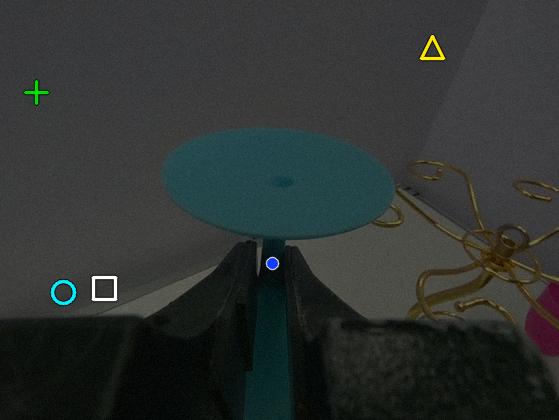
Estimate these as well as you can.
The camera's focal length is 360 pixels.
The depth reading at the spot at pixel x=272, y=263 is 12.8 cm.
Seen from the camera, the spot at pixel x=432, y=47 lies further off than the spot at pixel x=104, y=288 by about 14.8 cm.
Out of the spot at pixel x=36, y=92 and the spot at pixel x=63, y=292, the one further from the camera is the spot at pixel x=63, y=292.
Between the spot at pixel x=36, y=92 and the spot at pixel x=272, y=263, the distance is 35.1 cm.
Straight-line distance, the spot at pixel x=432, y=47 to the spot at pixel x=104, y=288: 74.9 cm.
